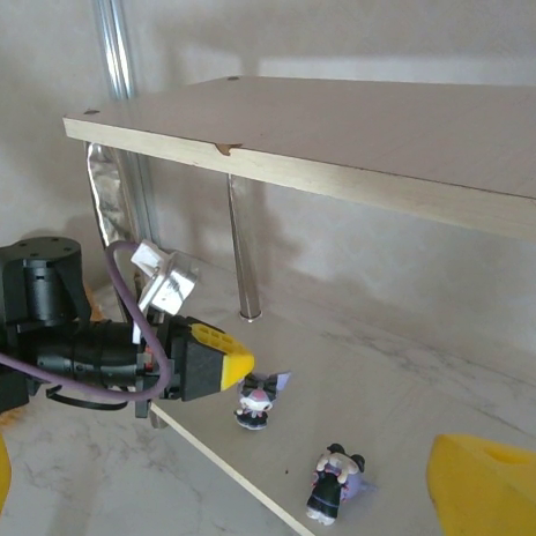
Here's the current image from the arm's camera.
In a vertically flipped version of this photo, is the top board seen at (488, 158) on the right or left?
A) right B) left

A)

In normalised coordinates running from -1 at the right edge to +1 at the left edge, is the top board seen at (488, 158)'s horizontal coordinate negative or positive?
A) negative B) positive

A)

